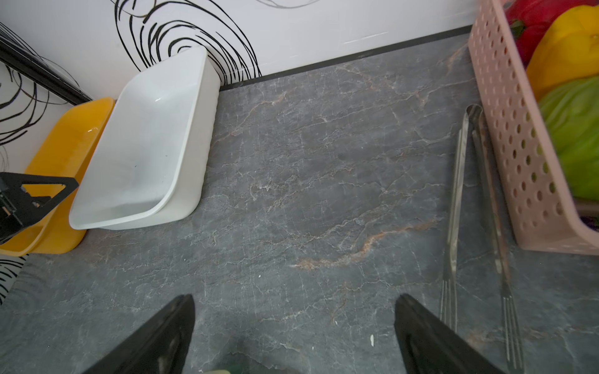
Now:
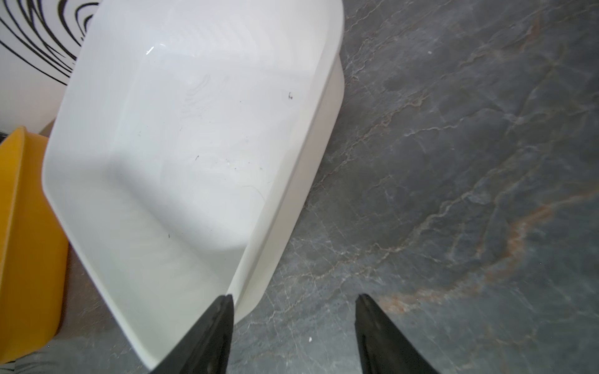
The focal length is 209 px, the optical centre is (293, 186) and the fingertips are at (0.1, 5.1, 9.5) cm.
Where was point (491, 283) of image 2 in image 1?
[352, 262]
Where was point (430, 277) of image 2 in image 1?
[328, 254]
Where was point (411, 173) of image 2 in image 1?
[335, 202]
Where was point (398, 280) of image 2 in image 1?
[313, 252]
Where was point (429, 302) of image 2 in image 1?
[323, 266]
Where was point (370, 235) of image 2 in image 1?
[307, 227]
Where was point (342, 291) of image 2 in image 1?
[284, 253]
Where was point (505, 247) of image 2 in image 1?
[362, 246]
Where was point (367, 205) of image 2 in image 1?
[311, 212]
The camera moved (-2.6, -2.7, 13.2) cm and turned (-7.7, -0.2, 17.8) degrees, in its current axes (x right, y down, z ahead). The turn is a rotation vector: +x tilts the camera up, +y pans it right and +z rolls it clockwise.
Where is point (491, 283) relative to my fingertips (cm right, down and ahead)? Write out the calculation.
Same point in image 1: (352, 262)
Lens distortion: small
Corrected for the turn = (352, 262) rotated by (7.7, 0.2, -17.8) degrees = (366, 211)
Disparity in x = 366 - 491 = -125 px
Pixels from centre = 366 - 293 = 73 px
Depth = (focal length * move right - pixels from centre * move ahead) / disparity = (209 * (-2.6) - 73 * 13.2) / (-125) = (-543.4 - 963.6) / (-125) = -1507 / (-125) = 12.1 cm
Right of the camera: about 11.6 cm
Down from the camera: about 5.3 cm
From the fingertips = (right, down, depth) - fingertips = (11.6, 5.3, 12.1) - (0.1, 5.1, 9.5) = (11.5, 0.2, 2.6) cm
Is that point where the fingertips would close? no
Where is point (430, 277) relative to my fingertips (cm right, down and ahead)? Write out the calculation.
Same point in image 1: (328, 254)
Lens distortion: small
Corrected for the turn = (328, 254) rotated by (7.7, 0.2, -17.8) degrees = (342, 211)
Disparity in x = 342 - 430 = -88 px
Pixels from centre = 342 - 293 = 49 px
Depth = (focal length * move right - pixels from centre * move ahead) / disparity = (209 * (-2.6) - 49 * 13.2) / (-88) = (-543.4 - 646.8) / (-88) = -1190.2 / (-88) = 13.5 cm
Right of the camera: about 8.9 cm
Down from the camera: about 5.5 cm
From the fingertips = (right, down, depth) - fingertips = (8.9, 5.5, 13.5) - (0.1, 5.1, 9.5) = (8.8, 0.4, 4.0) cm
Is that point where the fingertips would close? no
